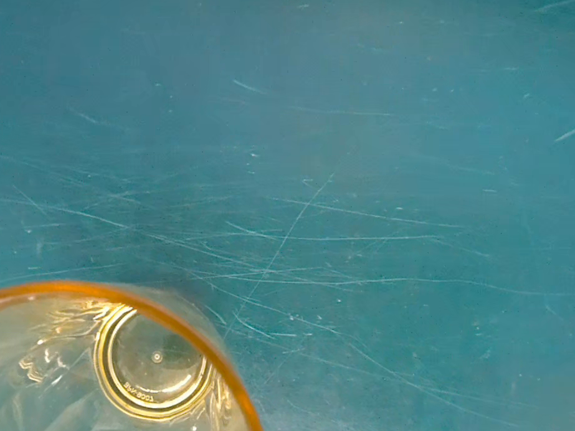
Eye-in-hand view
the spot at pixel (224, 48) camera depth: 23 centimetres
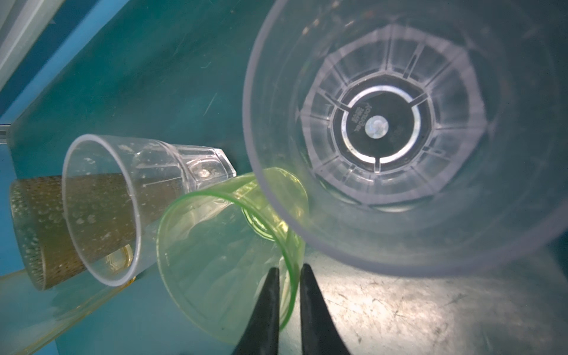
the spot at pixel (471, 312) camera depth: 12 centimetres
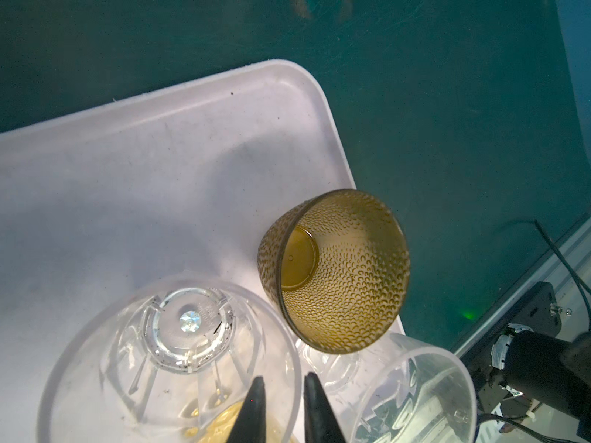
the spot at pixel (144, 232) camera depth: 15 centimetres
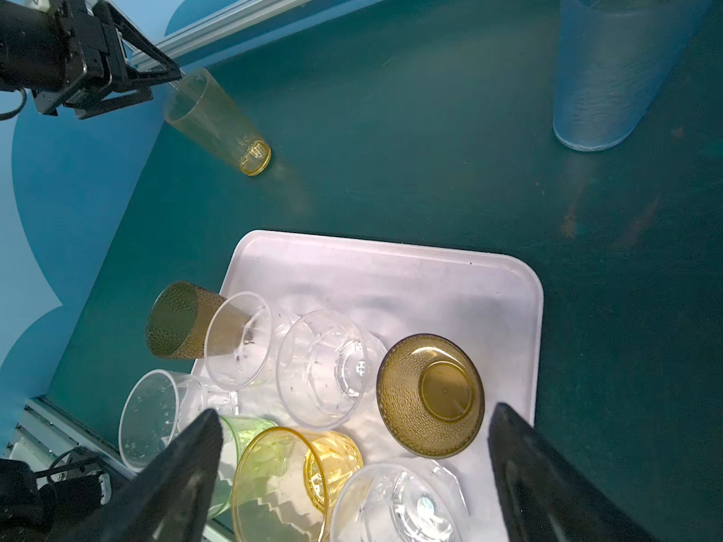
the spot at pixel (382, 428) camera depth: 30 centimetres
